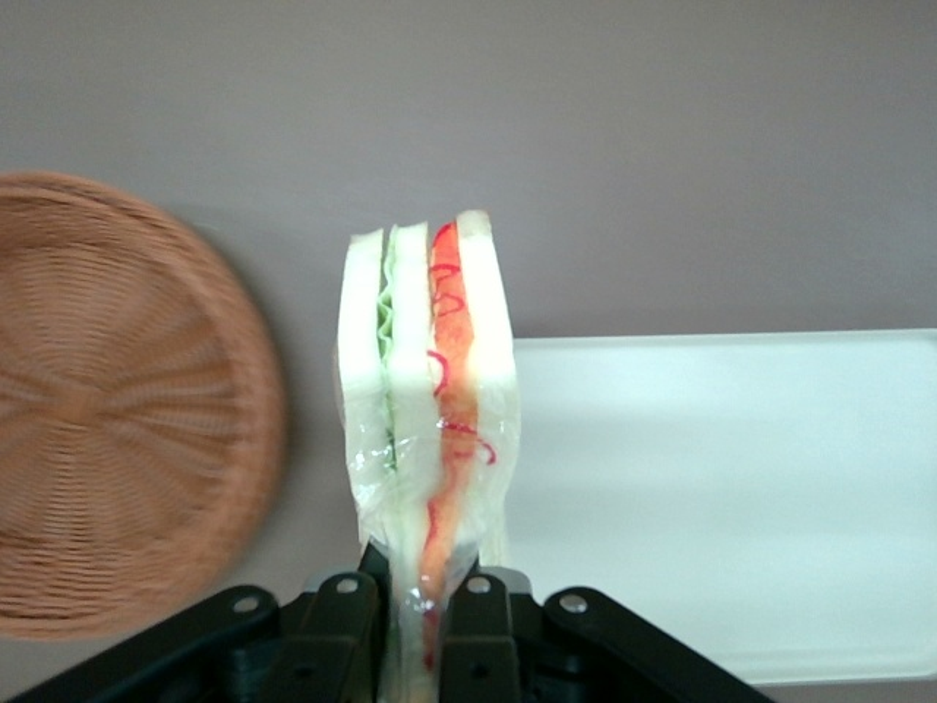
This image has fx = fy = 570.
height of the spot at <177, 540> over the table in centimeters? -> About 2.1 cm.
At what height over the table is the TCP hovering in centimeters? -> About 24.7 cm.
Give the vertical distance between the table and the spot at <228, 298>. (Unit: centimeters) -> About 5.7 cm.
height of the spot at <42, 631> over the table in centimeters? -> About 5.0 cm.
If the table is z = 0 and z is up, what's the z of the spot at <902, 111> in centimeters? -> About 0.0 cm.
